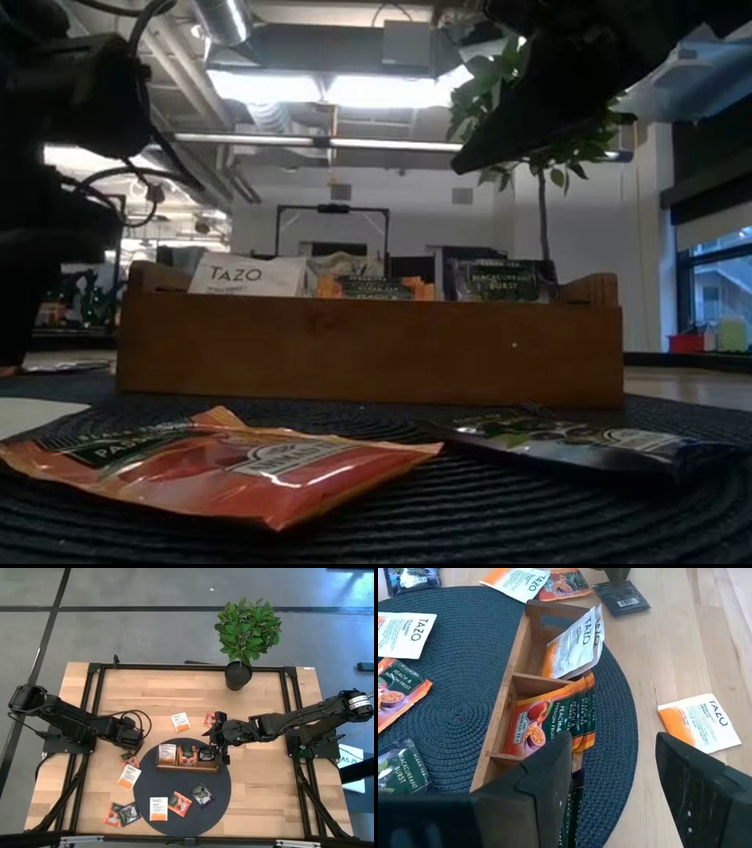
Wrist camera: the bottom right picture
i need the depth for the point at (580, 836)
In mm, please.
Depth: 219 millimetres.
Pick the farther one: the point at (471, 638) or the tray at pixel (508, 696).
The point at (471, 638) is farther.
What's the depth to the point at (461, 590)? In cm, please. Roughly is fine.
Its depth is about 35 centimetres.
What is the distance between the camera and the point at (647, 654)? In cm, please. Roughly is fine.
Its depth is about 32 centimetres.
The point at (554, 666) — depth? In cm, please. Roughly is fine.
26 centimetres, roughly.
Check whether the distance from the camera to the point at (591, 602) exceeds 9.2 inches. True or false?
True.
